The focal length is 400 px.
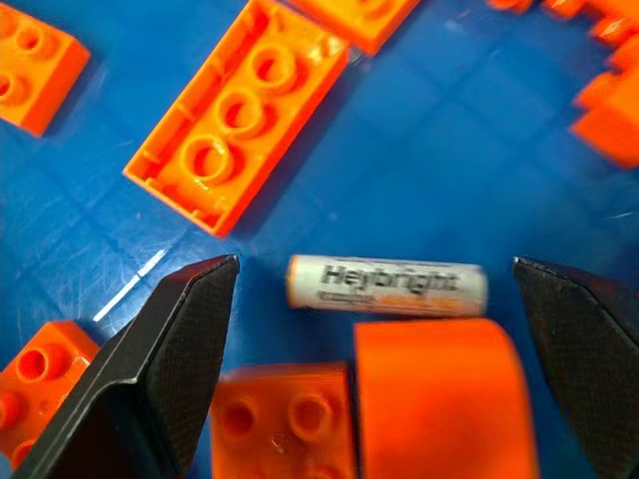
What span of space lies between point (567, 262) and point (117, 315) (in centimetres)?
12.6

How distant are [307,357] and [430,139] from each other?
0.070 meters

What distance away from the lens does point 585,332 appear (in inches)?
2.82

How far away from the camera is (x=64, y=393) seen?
9.9cm

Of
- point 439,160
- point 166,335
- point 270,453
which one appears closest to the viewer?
point 166,335

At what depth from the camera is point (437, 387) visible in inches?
3.09

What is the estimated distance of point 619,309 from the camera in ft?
0.220

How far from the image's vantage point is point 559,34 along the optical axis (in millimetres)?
111

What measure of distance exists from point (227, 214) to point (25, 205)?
0.070 metres

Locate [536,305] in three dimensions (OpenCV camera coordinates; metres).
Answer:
(0.050, 0.015, 0.087)

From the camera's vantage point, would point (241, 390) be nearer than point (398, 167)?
Yes

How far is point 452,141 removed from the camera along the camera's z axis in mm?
110

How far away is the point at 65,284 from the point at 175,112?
61mm

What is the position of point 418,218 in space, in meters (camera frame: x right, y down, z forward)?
(0.029, -0.006, 0.108)

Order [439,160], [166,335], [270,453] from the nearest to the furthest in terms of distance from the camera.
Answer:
[166,335], [270,453], [439,160]

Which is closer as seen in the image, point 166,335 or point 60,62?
point 166,335

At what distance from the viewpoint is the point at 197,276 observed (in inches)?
3.10

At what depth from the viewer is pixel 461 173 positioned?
10.9 cm

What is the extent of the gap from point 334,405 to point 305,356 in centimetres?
2.0

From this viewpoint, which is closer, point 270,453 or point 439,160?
point 270,453

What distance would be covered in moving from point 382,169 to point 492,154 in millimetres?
31

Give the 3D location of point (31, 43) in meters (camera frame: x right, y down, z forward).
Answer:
(-0.087, -0.060, 0.120)

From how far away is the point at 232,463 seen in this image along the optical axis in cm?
8.6
